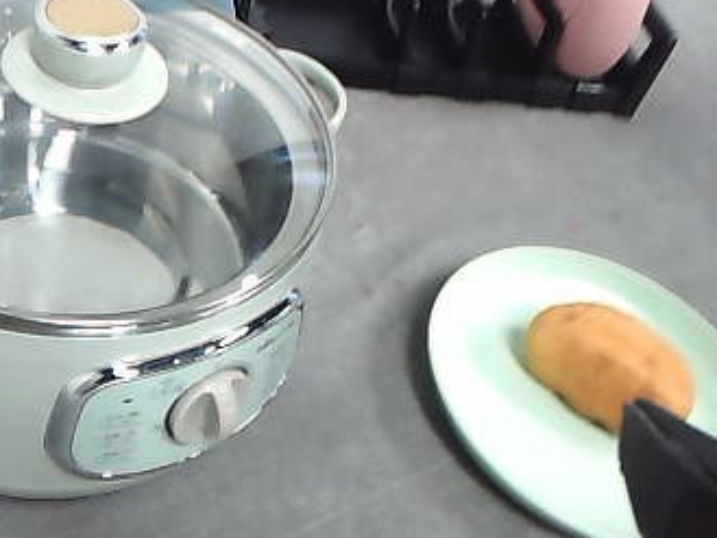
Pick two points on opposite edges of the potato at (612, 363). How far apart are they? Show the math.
True span: about 6.1 cm
Endpoints: (575, 410), (644, 325)
Span in pixels = sqrt((644 - 575)^2 + (410 - 325)^2) = 109 px
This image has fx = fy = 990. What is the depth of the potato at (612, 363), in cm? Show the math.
Depth = focal length * true span / span in pixels = 990 * 6.1 / 109 = 55.4 cm
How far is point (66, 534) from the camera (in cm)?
45.1
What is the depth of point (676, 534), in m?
0.103
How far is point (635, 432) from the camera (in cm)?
11.4
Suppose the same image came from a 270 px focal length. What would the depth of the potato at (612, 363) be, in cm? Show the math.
Depth = focal length * true span / span in pixels = 270 * 6.1 / 109 = 15.1 cm
